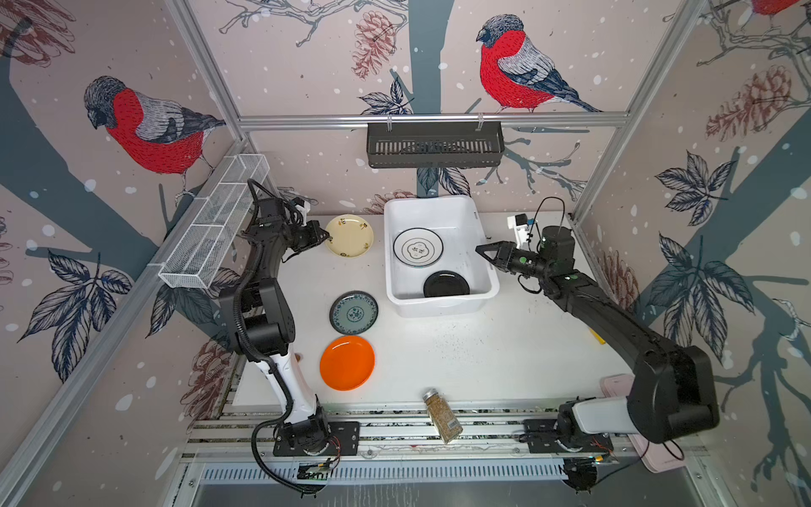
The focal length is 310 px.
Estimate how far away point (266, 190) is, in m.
0.849
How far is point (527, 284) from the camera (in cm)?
72.8
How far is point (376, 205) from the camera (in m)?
1.237
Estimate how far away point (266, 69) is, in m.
0.856
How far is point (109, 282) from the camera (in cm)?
57.7
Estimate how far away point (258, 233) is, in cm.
67.8
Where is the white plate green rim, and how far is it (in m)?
(415, 247), 1.118 m
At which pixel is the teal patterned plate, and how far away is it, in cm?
(354, 312), 97.0 cm
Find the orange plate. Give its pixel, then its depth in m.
(348, 361), 0.868 m
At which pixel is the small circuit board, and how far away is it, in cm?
(305, 472), 71.9 cm
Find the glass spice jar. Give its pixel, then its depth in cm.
(450, 429), 71.9 cm
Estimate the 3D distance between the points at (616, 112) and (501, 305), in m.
0.688
